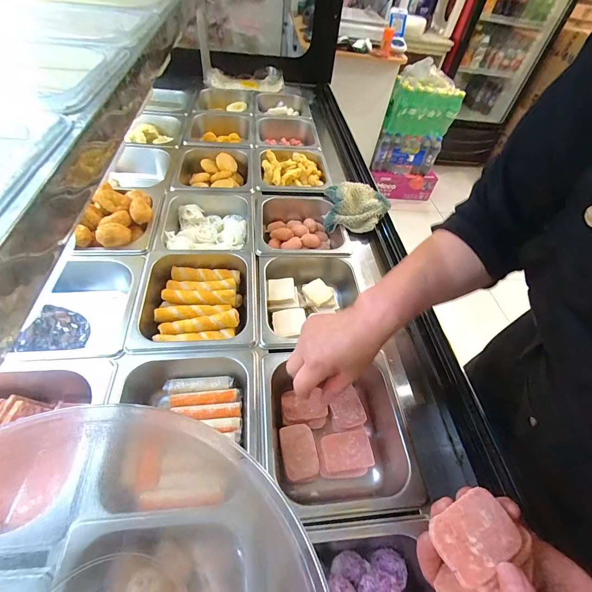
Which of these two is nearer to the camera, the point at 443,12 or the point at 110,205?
the point at 110,205

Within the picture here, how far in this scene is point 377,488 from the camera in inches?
13.84

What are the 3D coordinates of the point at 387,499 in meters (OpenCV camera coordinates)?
(0.087, 0.194, 0.301)

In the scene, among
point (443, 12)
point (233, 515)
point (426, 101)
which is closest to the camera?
point (233, 515)

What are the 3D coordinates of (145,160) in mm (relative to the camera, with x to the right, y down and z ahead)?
(-336, -303, 706)

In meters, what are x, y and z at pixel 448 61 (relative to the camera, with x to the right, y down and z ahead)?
(0.887, -1.364, 1.835)

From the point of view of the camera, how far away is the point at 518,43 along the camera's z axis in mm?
1993

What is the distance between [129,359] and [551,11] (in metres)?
2.811

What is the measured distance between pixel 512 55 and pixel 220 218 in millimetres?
2490

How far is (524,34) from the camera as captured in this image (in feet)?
6.433

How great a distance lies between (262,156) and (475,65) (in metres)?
2.133

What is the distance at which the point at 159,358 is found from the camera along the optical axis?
1.232 feet

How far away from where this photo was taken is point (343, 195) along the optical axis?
550mm

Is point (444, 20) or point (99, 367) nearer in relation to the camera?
point (99, 367)

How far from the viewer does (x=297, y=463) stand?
35.3 centimetres

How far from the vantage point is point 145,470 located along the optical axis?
31.5 cm

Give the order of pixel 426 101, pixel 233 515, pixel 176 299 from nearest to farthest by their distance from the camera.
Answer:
pixel 233 515 → pixel 176 299 → pixel 426 101

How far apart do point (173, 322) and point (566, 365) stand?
0.406 meters

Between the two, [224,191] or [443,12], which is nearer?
[224,191]

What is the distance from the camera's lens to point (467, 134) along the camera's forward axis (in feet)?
7.398

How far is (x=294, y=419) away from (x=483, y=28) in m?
2.484

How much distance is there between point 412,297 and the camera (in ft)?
1.012

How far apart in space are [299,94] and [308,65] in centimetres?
8.0
